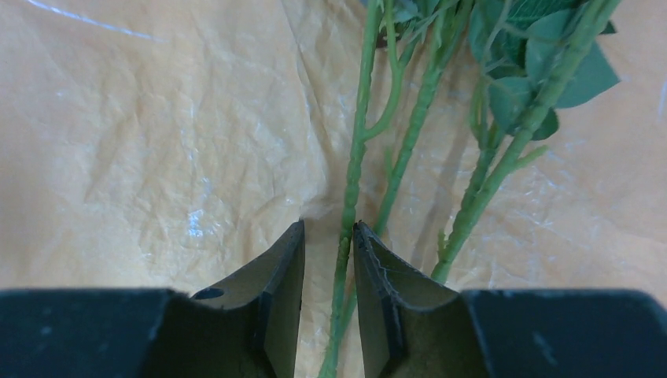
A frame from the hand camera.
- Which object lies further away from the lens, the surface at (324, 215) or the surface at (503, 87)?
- The surface at (324, 215).
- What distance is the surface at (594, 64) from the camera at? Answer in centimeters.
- 11.9cm.
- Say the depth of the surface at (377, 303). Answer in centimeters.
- 7.2cm.
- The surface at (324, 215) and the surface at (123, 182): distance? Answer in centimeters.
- 8.6cm.
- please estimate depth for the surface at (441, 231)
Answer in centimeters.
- 15.4cm.
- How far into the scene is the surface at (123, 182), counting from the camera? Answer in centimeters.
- 14.1cm.
